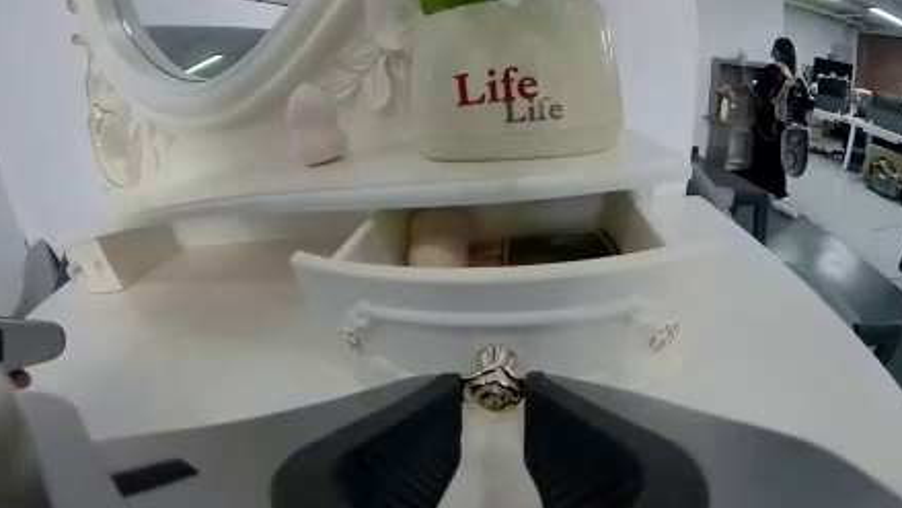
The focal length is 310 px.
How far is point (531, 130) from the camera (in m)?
0.141
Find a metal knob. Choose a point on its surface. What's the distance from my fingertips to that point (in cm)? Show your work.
Where the fingertips would meet: at (470, 372), depth ~ 10.7 cm
Metal knob: at (492, 375), depth ~ 9.4 cm
Forward = object depth - fingertip depth = 9.4 - 10.7 = -1.3 cm
Right of the fingertips ~ 0.8 cm
Down from the fingertips ~ -0.5 cm
Distance = sqrt(forward**2 + right**2 + down**2) = sqrt((-1.3)**2 + 0.8**2 + (-0.5)**2) = 1.6 cm
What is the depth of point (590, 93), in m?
0.137
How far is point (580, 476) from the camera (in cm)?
5.8
